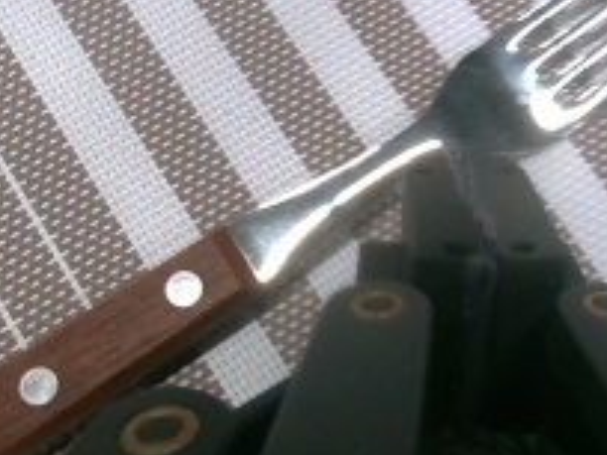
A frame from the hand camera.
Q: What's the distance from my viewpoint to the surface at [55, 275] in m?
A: 0.123 m.
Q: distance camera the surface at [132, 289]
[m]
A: 0.108 m.
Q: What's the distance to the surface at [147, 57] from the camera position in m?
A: 0.131 m.
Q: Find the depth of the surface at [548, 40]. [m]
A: 0.124 m.
